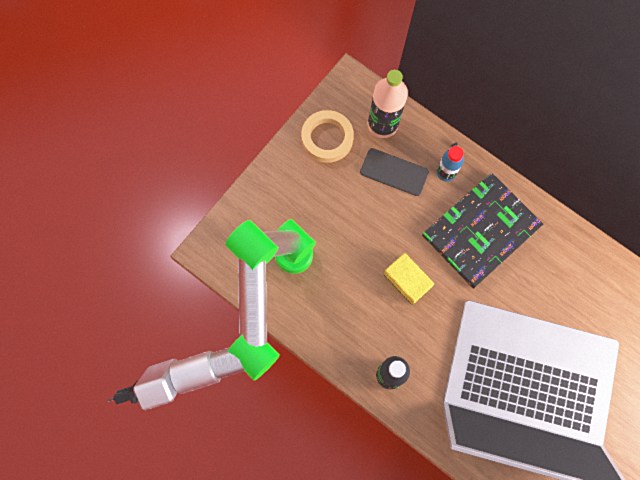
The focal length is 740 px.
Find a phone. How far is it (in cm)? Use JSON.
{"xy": [394, 172], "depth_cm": 161.3}
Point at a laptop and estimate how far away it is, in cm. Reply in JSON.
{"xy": [531, 394], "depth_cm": 148.4}
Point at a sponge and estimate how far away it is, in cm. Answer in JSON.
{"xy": [408, 278], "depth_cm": 151.8}
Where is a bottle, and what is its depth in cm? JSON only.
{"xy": [450, 164], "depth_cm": 153.9}
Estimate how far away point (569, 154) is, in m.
2.093
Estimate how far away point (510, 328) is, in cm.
152.1
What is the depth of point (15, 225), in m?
2.545
